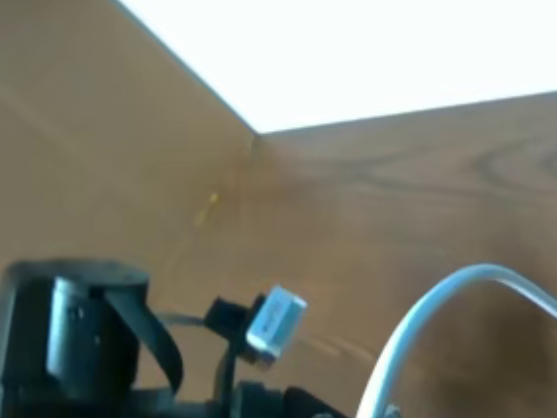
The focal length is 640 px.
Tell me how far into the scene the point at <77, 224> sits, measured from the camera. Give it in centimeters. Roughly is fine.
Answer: 97 centimeters
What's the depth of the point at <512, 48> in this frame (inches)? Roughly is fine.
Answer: 26 inches
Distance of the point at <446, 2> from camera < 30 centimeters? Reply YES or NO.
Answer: NO
